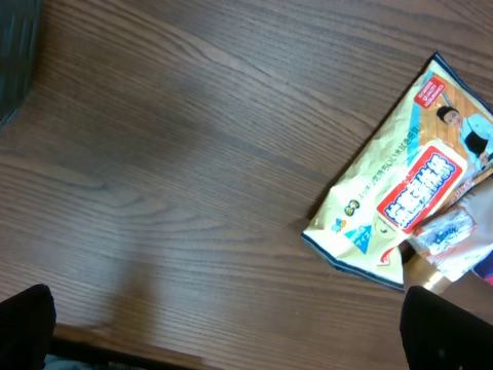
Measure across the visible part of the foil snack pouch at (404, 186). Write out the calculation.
Actual size ≈ 22.7 cm
Edges: (336, 267), (480, 99)
Size in pixels = √((480 − 336)² + (267 − 99)²) = 221 px
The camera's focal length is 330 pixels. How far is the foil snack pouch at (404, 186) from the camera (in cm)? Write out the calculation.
Depth = focal length × actual size ÷ size in pixels = 330 × 22.7 ÷ 221 = 33.9 cm
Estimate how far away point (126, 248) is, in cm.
36.2
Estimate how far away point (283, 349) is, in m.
0.44
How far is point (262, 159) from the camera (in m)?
0.35
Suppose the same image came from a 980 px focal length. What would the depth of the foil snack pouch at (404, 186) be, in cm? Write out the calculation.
Depth = focal length × actual size ÷ size in pixels = 980 × 22.7 ÷ 221 = 100.7 cm
